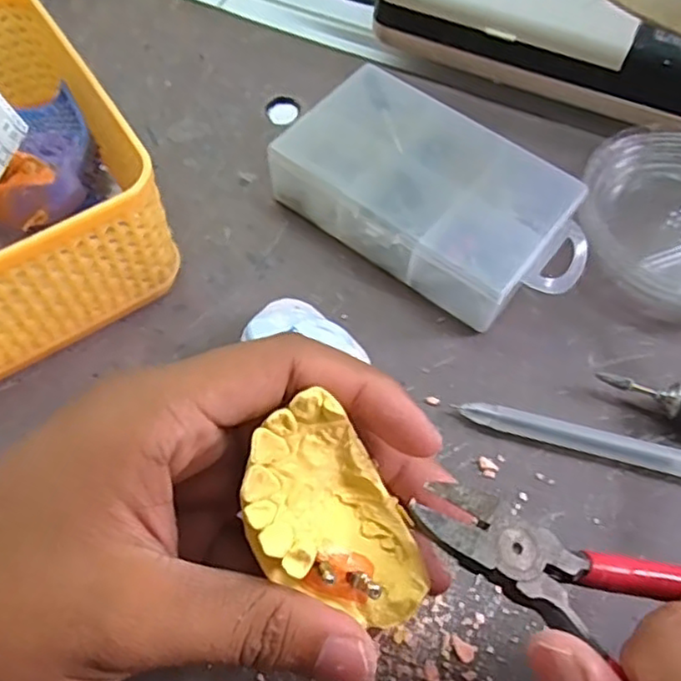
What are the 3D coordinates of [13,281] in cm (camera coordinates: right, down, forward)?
(-10.9, -2.0, 22.1)

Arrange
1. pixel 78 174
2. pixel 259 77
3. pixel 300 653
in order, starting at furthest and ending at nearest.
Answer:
pixel 259 77 → pixel 78 174 → pixel 300 653

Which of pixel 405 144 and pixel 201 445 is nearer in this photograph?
pixel 201 445

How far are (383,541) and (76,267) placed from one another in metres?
0.142

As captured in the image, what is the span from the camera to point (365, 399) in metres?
0.168

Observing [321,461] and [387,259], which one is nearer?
[321,461]

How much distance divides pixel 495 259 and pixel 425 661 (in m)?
0.146

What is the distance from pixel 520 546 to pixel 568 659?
0.088 ft

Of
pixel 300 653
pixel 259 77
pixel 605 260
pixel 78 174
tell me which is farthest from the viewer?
pixel 259 77

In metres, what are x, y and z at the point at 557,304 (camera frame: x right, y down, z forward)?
(0.093, -0.016, 0.284)

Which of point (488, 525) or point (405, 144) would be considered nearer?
point (488, 525)

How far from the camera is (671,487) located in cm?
24.9

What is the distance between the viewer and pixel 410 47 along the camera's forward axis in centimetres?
33.2

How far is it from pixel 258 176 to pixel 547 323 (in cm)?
14.8

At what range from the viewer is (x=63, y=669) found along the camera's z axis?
145 mm

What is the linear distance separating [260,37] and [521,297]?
0.664 ft

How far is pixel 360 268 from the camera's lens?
288 millimetres

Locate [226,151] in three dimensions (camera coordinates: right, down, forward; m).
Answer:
(-0.055, -0.091, 0.320)

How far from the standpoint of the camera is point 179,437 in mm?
155

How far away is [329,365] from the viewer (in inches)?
6.56

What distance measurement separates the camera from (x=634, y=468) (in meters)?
0.252

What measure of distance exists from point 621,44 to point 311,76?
0.149m

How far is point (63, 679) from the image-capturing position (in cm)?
14.6
